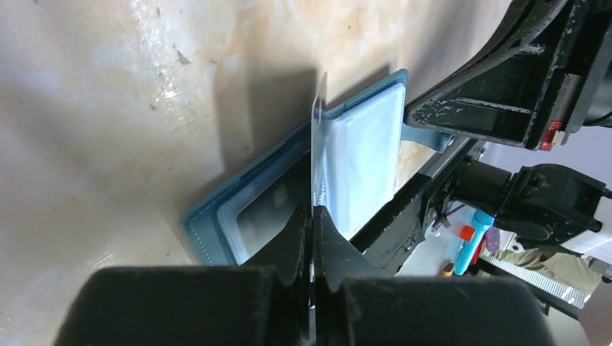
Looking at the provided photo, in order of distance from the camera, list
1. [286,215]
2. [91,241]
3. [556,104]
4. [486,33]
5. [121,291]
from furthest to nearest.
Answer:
[486,33] > [556,104] > [286,215] > [91,241] > [121,291]

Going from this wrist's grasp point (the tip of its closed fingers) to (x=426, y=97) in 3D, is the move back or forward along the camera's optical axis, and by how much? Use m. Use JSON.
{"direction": "forward", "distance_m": 0.065}

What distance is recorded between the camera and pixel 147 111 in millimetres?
97

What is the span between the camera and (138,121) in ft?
0.32

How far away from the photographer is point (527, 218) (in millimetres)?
355

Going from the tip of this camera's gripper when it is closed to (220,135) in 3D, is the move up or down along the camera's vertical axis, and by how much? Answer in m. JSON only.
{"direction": "up", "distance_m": 0.034}

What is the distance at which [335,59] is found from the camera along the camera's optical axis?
157mm

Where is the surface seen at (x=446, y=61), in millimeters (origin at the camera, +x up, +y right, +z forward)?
(97, 117, 269)

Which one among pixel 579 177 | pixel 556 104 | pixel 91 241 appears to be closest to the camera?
pixel 91 241

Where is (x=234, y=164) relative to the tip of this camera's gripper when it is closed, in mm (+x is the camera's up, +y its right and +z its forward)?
(23, -33, -16)

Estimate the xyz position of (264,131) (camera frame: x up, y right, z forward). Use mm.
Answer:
(18, -21, 139)

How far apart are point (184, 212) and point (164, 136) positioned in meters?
0.03

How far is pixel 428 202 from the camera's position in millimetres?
375

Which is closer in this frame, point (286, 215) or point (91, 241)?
point (91, 241)

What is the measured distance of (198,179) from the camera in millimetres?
122

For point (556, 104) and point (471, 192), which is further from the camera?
point (471, 192)

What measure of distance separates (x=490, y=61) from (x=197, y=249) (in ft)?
0.69

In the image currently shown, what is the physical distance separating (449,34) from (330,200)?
0.18 metres

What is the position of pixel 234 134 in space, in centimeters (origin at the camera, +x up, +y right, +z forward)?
(1.6, -3.1, 12.7)

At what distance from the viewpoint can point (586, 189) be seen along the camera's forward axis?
13.58 inches

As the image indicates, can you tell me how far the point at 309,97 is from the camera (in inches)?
6.01

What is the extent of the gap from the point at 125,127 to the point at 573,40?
9.73 inches

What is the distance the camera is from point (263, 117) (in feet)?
0.44

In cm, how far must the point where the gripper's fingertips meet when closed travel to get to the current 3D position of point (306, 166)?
2.7

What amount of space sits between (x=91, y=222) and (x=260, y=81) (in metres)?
0.08

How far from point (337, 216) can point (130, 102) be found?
13.5 cm

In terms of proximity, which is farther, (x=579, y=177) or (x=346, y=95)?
(x=579, y=177)
